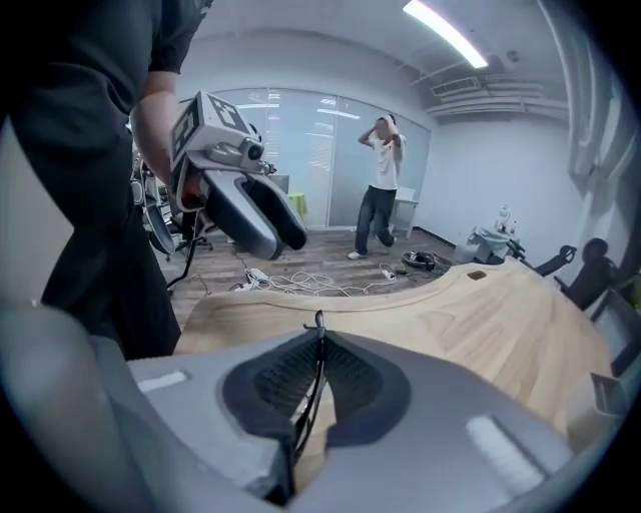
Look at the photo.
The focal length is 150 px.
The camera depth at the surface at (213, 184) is 0.10 m.
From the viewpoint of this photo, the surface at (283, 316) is 0.21 m away.
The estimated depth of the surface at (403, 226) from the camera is 3.26 m.
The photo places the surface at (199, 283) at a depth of 1.34 m.
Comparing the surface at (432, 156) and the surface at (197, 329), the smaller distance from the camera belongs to the surface at (197, 329).
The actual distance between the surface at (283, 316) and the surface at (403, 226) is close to 3.70 m.
